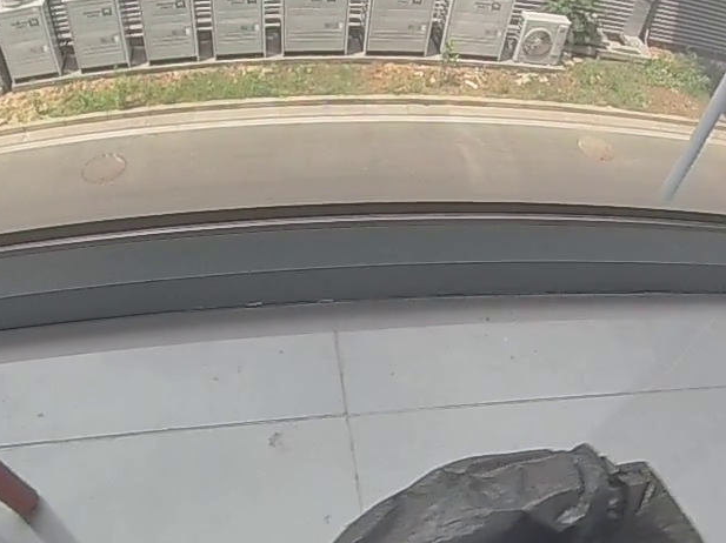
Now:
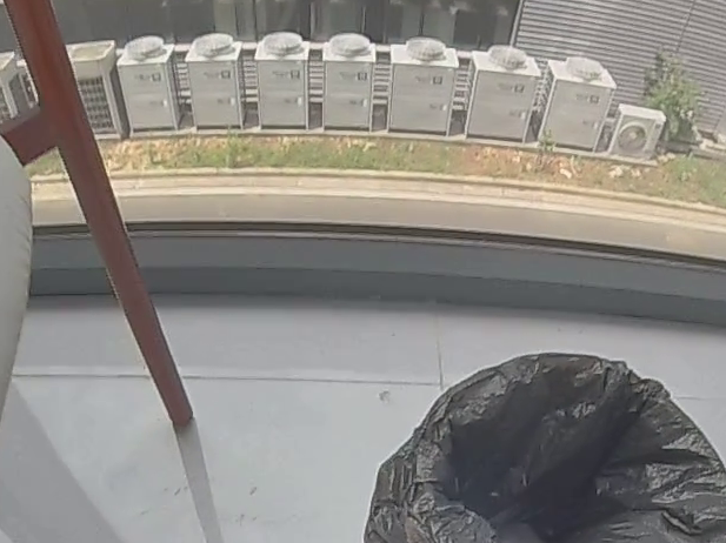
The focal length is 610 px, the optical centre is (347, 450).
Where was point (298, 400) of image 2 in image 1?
[167, 460]
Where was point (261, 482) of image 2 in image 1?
out of view
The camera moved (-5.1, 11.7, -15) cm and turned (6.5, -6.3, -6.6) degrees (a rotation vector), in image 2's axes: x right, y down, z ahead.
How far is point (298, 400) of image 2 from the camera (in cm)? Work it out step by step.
In image 1: (167, 460)
Lens distortion: small
Without the rotation = (167, 460) rotated by (-6.5, 6.3, 6.6) degrees = (233, 512)
Disparity in y = 512 - 400 = 112 px
Pixels from centre = 512 - 450 = 62 px
Depth = (focal length * move down - pixels from centre * move ahead) / disparity = (610 * 11.7 - 62 * (-15)) / 112 = (7137 - (-930)) / 112 = 8067 / 112 = 72.0 cm
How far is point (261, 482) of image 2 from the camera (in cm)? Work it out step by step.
In image 1: out of view, so can't triangulate
Depth ≈ 65.5 cm
